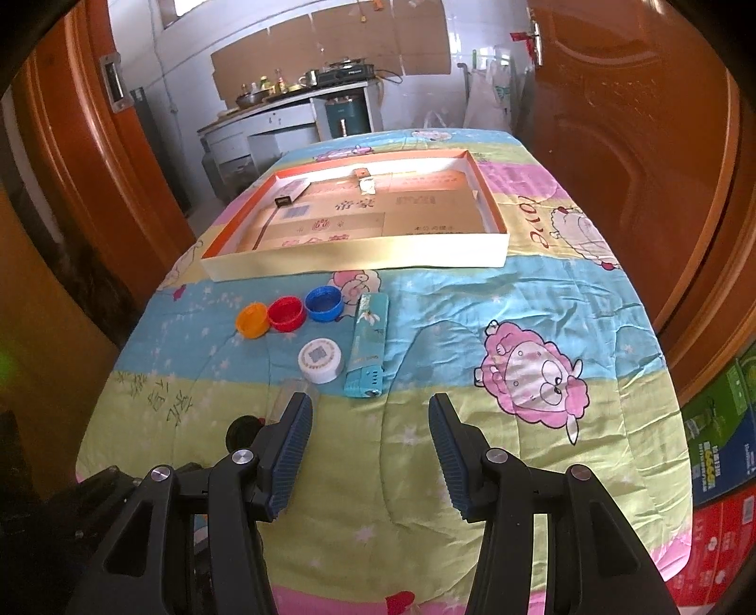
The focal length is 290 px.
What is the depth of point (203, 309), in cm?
26.1
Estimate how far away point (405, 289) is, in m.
0.229
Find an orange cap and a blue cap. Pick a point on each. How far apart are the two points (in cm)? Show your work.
Orange cap: at (253, 323), depth: about 22.3 cm
Blue cap: at (324, 304), depth: about 22.9 cm
Gap in the image plane: about 6.0 cm
Depth gap = 22.9 - 22.3 = 0.6 cm
Straight-line distance = sqrt(gap in the image plane^2 + depth gap^2) = sqrt(6.0^2 + 0.6^2) = 6.0 cm
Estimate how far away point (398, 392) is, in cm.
17.5
